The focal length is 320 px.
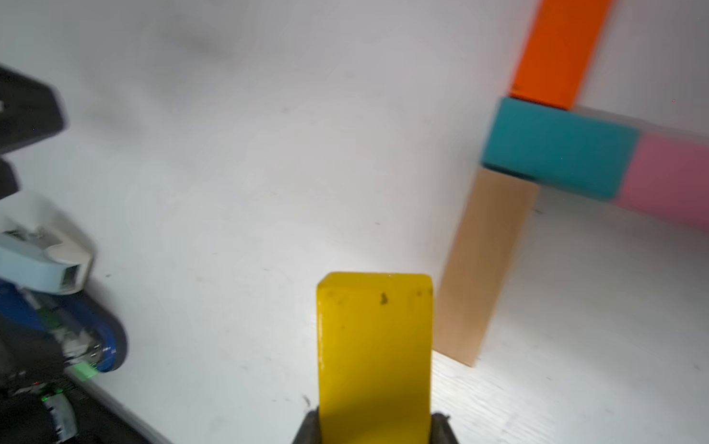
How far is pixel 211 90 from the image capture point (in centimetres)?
21.2

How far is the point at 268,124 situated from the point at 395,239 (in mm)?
100

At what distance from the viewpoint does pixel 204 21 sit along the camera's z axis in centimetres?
21.3

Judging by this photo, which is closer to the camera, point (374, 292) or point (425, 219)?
point (374, 292)

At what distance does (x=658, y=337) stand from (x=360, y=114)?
0.174m

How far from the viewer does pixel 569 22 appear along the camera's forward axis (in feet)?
0.458

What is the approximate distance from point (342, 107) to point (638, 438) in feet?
0.693

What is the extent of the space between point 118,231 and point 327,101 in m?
0.175

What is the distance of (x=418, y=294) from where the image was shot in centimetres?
7.5

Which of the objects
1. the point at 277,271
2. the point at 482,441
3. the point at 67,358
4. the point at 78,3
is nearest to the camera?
the point at 482,441

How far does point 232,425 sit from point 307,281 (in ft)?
0.353

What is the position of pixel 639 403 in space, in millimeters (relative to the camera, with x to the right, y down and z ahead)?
(132, 78, 137)

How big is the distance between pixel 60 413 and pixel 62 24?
0.873 ft

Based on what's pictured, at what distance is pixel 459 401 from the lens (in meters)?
0.163

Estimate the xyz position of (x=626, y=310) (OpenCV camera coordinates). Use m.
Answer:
(0.125, 0.038, 0.140)

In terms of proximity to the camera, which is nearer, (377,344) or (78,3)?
(377,344)

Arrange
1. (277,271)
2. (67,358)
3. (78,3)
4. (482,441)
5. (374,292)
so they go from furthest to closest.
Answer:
(78,3) > (67,358) > (277,271) > (482,441) > (374,292)

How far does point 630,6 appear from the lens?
0.143 m

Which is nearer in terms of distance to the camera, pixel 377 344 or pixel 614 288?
pixel 377 344

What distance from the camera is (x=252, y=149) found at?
0.202 m

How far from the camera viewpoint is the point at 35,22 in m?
0.261

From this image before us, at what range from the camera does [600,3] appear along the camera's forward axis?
137 millimetres

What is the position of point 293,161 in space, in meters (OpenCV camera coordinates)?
(-0.035, -0.032, 0.194)
